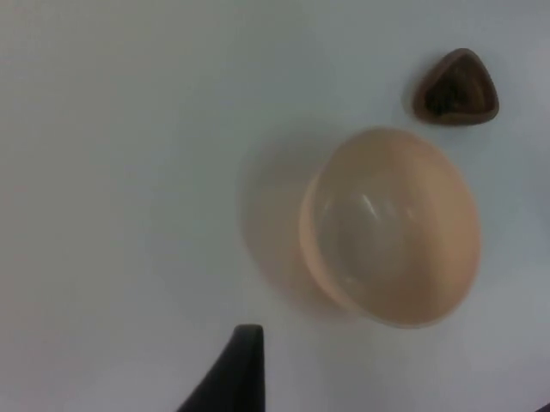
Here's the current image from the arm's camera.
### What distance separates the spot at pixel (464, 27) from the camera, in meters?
around 0.546 meters

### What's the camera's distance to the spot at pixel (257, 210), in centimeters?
around 40.1 centimeters

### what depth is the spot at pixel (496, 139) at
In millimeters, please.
around 528 millimeters

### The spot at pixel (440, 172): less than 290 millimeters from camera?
no

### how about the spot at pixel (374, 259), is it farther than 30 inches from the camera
no

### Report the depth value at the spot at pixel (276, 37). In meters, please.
around 0.444 meters

